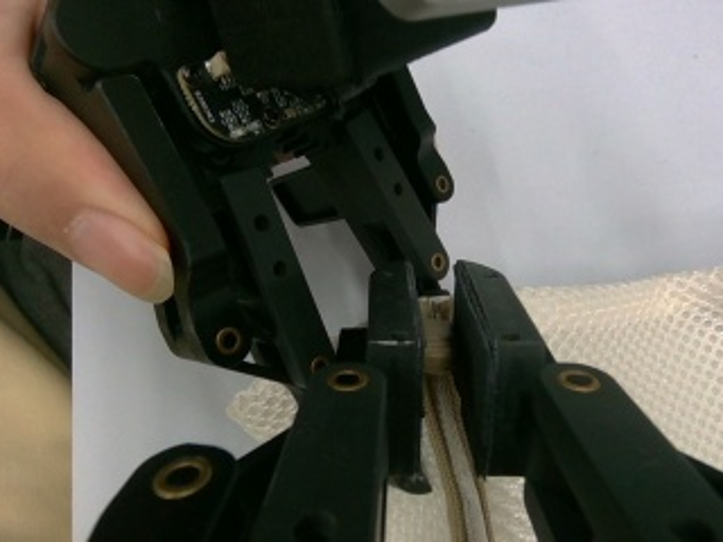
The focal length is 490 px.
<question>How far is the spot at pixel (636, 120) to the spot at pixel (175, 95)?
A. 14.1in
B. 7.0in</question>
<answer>B. 7.0in</answer>
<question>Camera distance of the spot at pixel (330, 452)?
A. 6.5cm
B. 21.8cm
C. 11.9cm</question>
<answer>A. 6.5cm</answer>
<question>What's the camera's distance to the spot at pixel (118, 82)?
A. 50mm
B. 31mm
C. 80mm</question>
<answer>C. 80mm</answer>
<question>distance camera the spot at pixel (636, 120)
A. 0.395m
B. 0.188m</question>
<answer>B. 0.188m</answer>
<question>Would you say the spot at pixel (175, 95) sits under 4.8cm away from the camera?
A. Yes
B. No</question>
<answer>B. No</answer>
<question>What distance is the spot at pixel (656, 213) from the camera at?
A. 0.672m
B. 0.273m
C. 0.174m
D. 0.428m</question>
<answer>C. 0.174m</answer>
